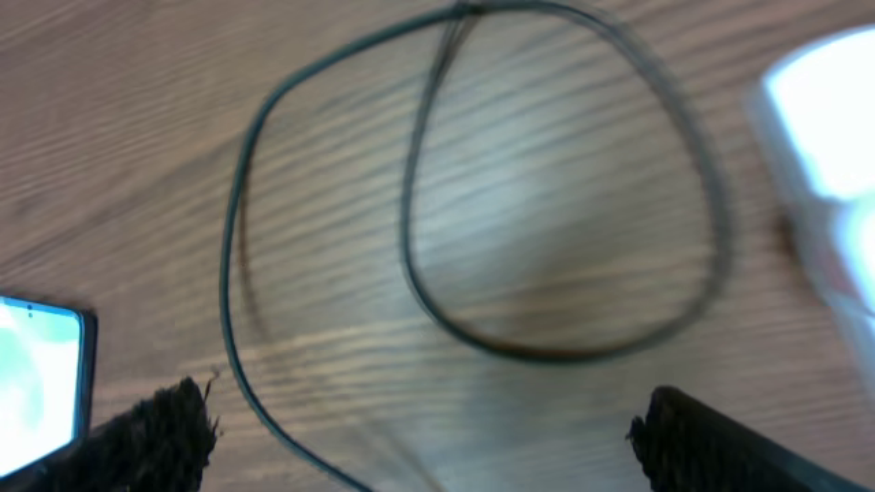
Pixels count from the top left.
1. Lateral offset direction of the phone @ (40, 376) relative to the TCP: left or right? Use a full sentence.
Measured against the claw, the phone @ (40, 376) lies left.
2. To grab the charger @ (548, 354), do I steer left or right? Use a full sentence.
To reach the charger @ (548, 354), the hand has to go right.
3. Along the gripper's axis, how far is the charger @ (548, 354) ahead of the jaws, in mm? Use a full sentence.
Depth-wise, along the approach, the charger @ (548, 354) lies in front of the fingers by 106 mm.
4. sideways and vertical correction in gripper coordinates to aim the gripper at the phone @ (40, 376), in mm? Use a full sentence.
The in-plane displacement from the gripper axis to the phone @ (40, 376) amounts to 234 mm left and 109 mm down.
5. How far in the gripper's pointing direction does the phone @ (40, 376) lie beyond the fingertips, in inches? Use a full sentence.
The approach depth from the fingertips to the phone @ (40, 376) is about 5.2 in.
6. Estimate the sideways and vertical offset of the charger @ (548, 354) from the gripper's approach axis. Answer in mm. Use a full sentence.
The alignment correction needed for the charger @ (548, 354) in the tool frame is 57 mm right and 70 mm down.
